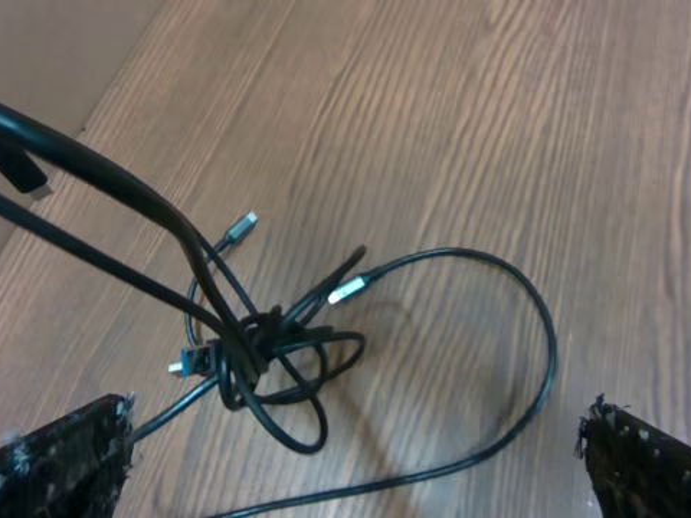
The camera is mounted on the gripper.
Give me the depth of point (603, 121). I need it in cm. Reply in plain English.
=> Point (603, 121) appears at a camera distance of 35.0 cm.
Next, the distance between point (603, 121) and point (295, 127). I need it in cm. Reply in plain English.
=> The 3D distance between point (603, 121) and point (295, 127) comes to 25.4 cm.
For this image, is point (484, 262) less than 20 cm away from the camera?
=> no
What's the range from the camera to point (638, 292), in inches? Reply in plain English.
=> Point (638, 292) is at a depth of 11.5 in.
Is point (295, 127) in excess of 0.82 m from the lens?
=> no
